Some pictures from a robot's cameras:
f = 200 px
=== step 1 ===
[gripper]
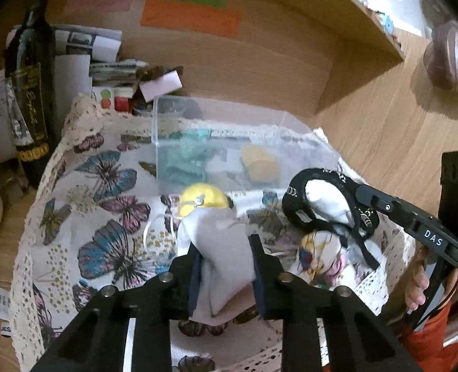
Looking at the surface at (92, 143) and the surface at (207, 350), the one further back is the surface at (92, 143).
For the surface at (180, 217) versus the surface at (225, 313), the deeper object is the surface at (180, 217).
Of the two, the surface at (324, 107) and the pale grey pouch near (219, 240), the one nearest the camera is the pale grey pouch near (219, 240).
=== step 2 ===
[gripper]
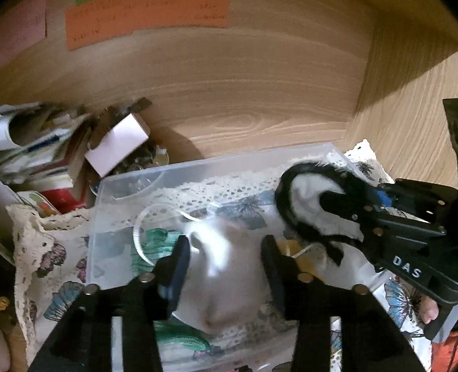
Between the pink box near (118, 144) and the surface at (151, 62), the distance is 4.5 in.
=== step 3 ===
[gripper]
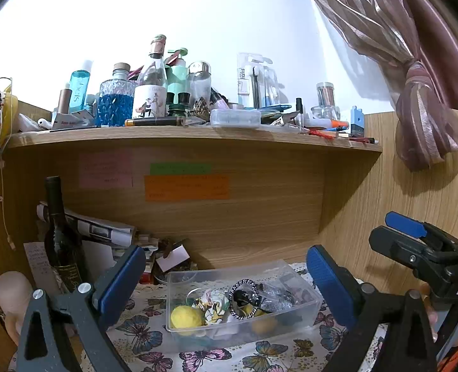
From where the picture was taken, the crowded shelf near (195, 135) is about 9.5 in away.
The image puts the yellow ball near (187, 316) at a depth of 9.1 in.
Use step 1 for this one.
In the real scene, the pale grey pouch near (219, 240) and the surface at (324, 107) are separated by 23.1 in, point to point.
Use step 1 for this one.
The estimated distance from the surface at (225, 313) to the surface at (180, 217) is 4.4 in.
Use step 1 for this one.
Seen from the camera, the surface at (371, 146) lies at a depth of 15.4 in.
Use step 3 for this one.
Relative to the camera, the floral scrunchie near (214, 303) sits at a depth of 10.1 in.
